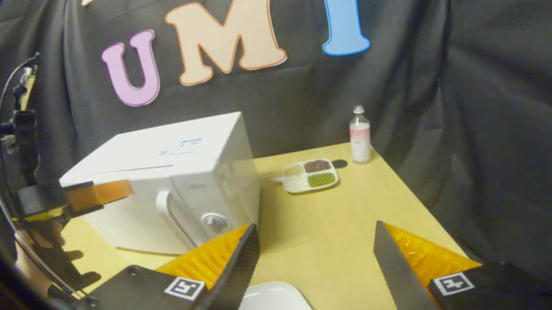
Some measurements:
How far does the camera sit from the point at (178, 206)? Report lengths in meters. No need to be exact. roughly 0.36 m
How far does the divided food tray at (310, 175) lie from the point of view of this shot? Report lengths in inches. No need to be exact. roughly 27 in
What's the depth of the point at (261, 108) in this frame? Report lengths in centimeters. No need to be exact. roughly 77 cm
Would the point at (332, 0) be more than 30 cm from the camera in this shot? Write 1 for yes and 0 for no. 1
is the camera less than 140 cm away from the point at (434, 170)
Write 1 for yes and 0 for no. 1
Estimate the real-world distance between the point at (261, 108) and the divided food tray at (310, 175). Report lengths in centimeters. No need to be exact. roughly 30 cm
